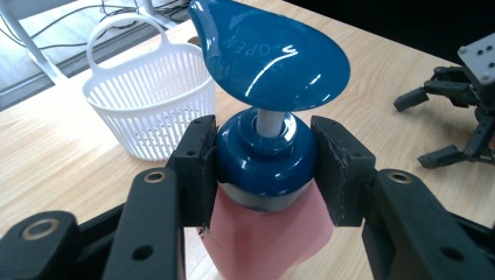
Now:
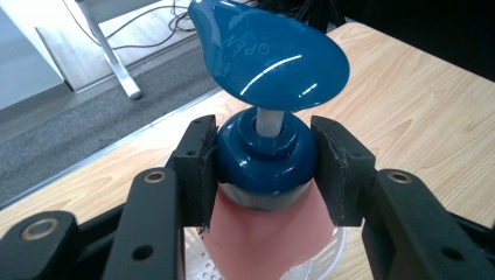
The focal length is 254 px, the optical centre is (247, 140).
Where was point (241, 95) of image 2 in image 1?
on the gripper
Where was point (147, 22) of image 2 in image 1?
[76, 22]
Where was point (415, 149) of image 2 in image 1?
hidden
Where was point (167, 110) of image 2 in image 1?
hidden
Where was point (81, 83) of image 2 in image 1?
[4, 85]
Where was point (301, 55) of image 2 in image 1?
moved
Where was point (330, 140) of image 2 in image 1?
on the gripper
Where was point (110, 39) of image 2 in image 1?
[35, 38]
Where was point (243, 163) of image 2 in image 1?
moved
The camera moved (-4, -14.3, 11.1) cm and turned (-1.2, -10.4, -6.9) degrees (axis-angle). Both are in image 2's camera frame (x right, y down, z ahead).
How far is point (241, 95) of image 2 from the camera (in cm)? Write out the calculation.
In image 1: it moves with the camera, so can't triangulate
Depth ≈ 6.5 cm
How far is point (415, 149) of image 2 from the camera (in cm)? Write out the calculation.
In image 1: hidden, so can't triangulate
Depth ≈ 30.5 cm
